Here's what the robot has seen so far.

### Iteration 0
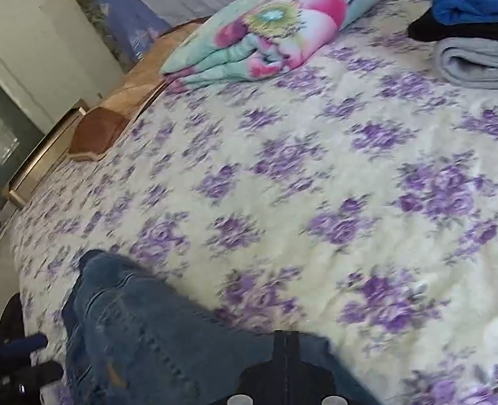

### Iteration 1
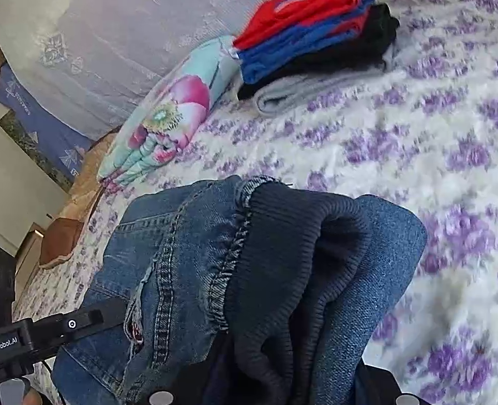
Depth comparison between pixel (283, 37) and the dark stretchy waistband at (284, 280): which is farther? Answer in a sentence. I think pixel (283, 37).
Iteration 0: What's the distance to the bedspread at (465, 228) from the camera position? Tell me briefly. About 166 mm from the camera.
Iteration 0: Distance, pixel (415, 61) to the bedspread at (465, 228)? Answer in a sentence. They're about 265 mm apart.
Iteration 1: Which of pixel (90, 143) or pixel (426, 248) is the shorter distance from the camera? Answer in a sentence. Pixel (426, 248) is nearer.
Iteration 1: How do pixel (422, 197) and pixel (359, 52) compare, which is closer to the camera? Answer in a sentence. Pixel (422, 197) is nearer the lens.
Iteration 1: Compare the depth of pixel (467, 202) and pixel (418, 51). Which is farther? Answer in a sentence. Pixel (418, 51) is more distant.
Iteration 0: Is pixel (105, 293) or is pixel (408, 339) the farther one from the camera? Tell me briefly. Farther: pixel (105, 293)
